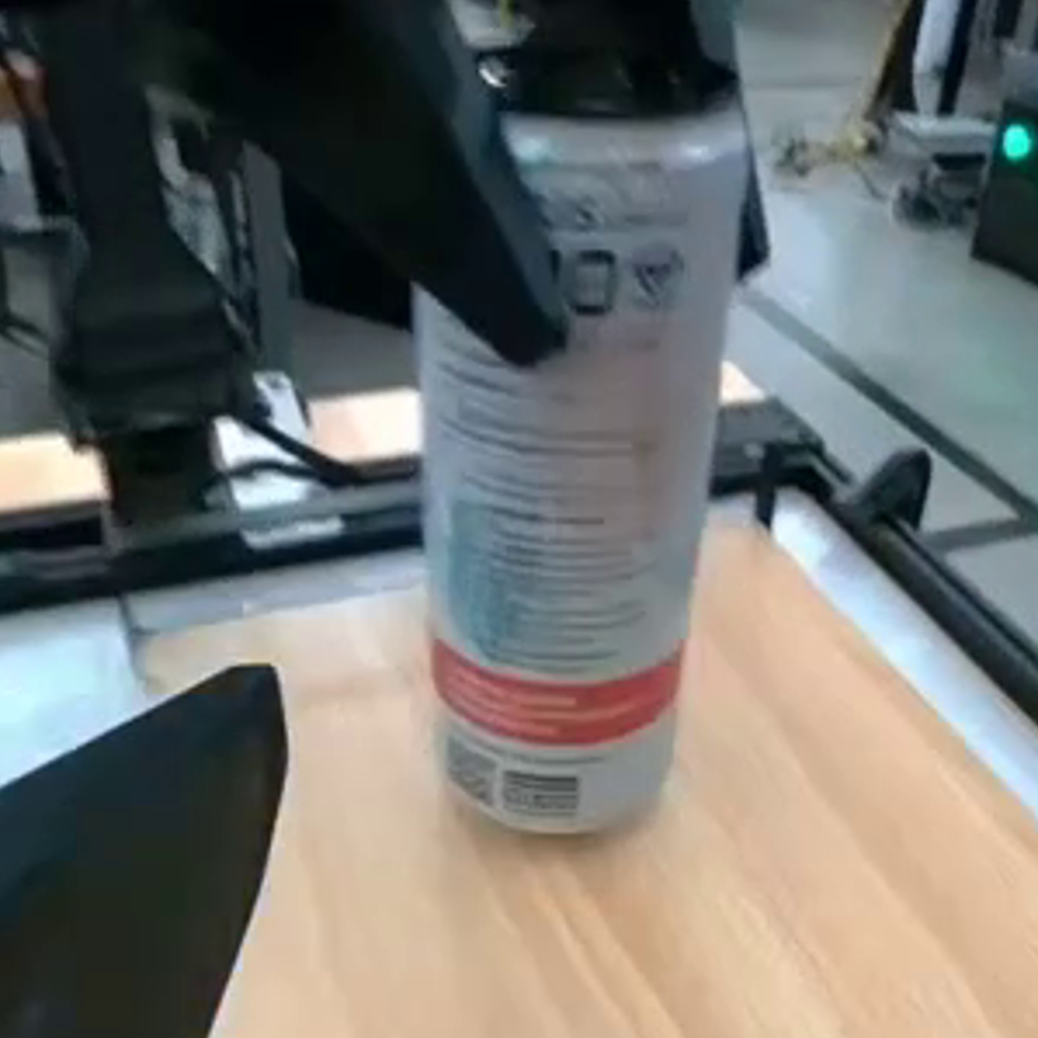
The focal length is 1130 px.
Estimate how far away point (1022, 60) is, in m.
3.455
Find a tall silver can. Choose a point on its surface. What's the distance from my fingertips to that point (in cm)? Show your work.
Where the fingertips would meet: at (682, 729), depth ~ 10.9 cm
Tall silver can: at (578, 439), depth ~ 20.2 cm
Ahead = object depth - fingertip depth = 20.2 - 10.9 = 9.3 cm
Right of the fingertips ~ -1.0 cm
Down from the fingertips ~ -3.6 cm
Total distance = sqrt(ahead**2 + right**2 + down**2) = sqrt(9.3**2 + (-1.0)**2 + (-3.6)**2) = 10.0 cm
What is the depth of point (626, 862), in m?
0.259
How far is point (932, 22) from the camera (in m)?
4.075
